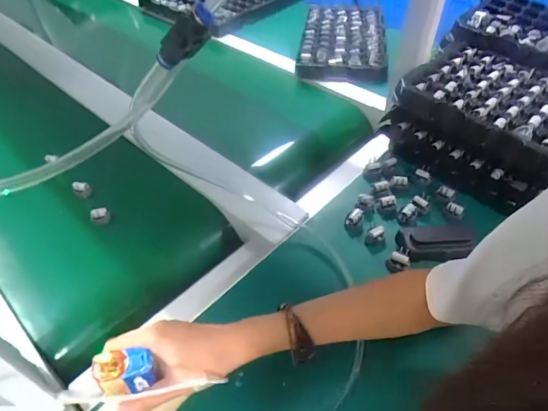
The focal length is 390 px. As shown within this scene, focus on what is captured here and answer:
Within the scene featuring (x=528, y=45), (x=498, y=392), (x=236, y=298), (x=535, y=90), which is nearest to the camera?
(x=498, y=392)

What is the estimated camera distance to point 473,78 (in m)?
0.615

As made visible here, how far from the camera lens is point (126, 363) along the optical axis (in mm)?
344

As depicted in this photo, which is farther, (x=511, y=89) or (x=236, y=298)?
(x=511, y=89)

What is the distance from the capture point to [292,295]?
1.713 feet

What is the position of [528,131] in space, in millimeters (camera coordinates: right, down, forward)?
(344, -100, 530)

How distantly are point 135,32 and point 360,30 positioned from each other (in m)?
1.023

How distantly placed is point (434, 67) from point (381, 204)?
0.243m

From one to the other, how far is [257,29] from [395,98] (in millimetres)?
605

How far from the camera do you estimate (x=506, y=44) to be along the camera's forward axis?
660 mm

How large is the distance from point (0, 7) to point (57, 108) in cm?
143.0

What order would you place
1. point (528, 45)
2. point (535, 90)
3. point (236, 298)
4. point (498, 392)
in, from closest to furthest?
1. point (498, 392)
2. point (236, 298)
3. point (535, 90)
4. point (528, 45)

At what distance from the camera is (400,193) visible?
0.614 metres

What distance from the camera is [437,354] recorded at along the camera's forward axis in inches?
16.49

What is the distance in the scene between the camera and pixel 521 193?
55.4 cm

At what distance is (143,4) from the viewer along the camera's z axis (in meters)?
1.124

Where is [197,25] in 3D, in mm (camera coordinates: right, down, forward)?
(-47, -111, 241)

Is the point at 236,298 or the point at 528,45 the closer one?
the point at 236,298

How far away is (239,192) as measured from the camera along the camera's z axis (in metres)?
0.613

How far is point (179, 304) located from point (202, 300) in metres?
0.032

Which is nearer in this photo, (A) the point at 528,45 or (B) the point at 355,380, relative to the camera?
(B) the point at 355,380

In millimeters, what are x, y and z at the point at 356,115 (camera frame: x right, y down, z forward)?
(171, -188, 817)

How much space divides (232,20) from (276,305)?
83.4cm
